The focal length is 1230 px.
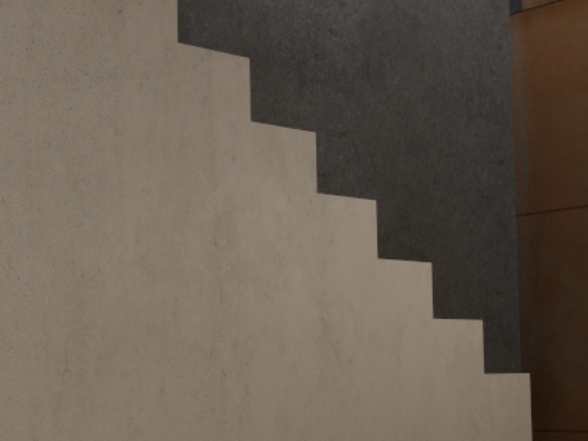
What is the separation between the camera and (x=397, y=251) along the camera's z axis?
501 cm

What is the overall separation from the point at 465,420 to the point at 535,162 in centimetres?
187

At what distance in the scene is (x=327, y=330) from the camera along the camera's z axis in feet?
11.8

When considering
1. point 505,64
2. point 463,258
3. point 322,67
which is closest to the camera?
point 322,67

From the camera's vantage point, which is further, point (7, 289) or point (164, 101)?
point (164, 101)

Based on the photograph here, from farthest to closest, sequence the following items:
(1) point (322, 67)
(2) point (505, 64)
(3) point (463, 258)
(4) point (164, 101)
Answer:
(2) point (505, 64)
(3) point (463, 258)
(1) point (322, 67)
(4) point (164, 101)

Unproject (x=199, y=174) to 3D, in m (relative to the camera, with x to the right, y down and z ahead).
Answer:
(-0.25, -0.12, 3.34)

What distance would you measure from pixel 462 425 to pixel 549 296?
62.5 inches

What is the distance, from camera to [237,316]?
11.1ft

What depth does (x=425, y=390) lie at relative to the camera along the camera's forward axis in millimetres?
3849

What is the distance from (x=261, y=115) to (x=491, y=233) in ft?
4.53

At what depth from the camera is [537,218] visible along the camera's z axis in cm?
548

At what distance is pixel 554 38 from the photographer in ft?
18.0

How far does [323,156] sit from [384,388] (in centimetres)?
131

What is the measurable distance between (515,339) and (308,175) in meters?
2.19

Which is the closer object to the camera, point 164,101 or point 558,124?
point 164,101

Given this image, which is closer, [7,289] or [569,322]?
[7,289]

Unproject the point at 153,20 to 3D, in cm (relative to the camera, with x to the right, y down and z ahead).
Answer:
(-37, -52, 329)

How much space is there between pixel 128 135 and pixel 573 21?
285 cm

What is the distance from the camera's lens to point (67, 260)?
3028 millimetres

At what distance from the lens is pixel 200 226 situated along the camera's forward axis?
332cm

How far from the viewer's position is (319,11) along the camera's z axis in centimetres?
485

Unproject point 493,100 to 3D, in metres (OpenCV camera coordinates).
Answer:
(0.90, -0.54, 5.54)
